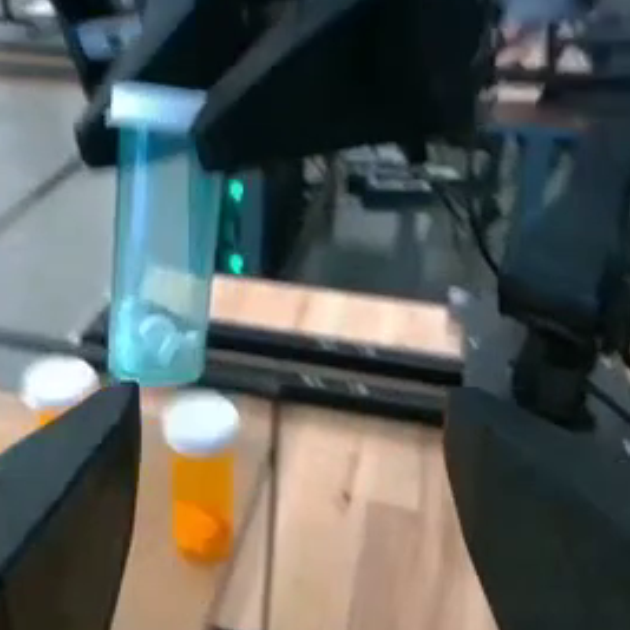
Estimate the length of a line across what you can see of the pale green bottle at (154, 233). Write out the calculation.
True size ~ 2.2 cm
Edge pixels: (114, 233), (218, 233)
Apparent size = 218 - 114 = 104 px
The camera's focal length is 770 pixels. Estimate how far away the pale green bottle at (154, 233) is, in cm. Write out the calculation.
Distance = focal length * true size / apparent size = 770 * 2.2 / 104 = 16.3 cm
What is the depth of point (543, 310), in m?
0.51
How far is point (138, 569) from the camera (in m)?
0.29
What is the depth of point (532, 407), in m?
0.56
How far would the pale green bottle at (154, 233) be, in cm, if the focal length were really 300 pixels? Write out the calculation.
Distance = focal length * true size / apparent size = 300 * 2.2 / 104 = 6.3 cm
